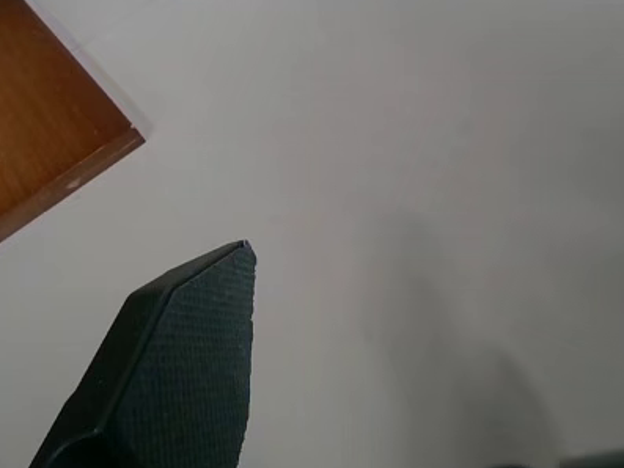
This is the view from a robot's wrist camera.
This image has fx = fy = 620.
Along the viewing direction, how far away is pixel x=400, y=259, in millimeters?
177 millimeters

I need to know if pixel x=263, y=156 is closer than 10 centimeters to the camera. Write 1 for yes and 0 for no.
0

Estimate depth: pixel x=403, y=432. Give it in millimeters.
150 millimeters

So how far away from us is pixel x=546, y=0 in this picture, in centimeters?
22.5 centimeters

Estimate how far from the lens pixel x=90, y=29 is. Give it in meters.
0.290 meters

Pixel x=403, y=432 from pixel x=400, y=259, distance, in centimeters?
4.9 centimeters

